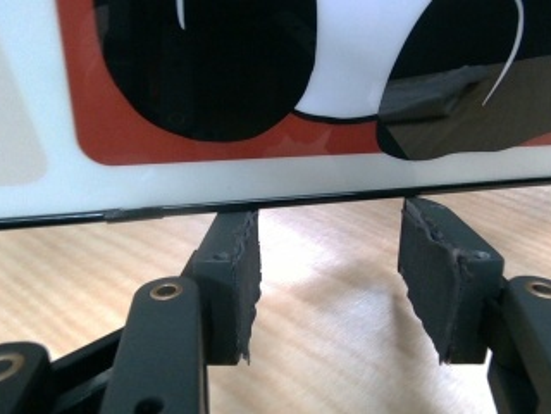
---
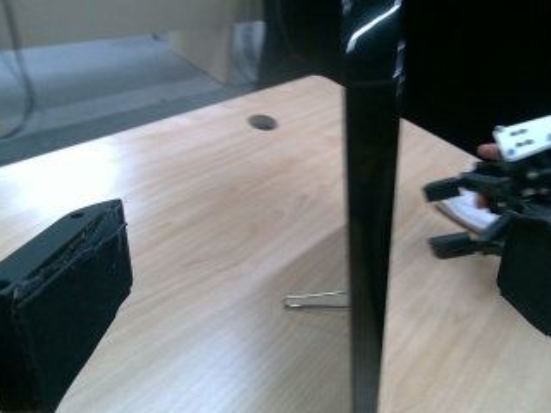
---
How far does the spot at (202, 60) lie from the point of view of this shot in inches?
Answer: 84.0 in.
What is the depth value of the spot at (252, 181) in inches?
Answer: 19.3 in.
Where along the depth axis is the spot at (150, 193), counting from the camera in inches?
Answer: 17.4 in.
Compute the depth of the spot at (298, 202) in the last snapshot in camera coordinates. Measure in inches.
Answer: 18.7 in.
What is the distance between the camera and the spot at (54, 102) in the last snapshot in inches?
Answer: 65.4 in.
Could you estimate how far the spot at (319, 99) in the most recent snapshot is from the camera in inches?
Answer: 27.9 in.
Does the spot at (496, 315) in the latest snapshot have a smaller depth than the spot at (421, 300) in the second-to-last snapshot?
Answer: Nope.
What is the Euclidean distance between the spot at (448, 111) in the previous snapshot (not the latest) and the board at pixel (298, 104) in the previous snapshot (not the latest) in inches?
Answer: 1.3 in.
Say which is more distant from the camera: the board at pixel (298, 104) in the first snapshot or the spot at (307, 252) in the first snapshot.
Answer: The spot at (307, 252) in the first snapshot.
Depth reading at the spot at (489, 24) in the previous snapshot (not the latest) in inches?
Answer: 2.8 in.
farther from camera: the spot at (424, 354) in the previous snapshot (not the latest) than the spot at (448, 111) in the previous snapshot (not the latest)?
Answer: Yep.
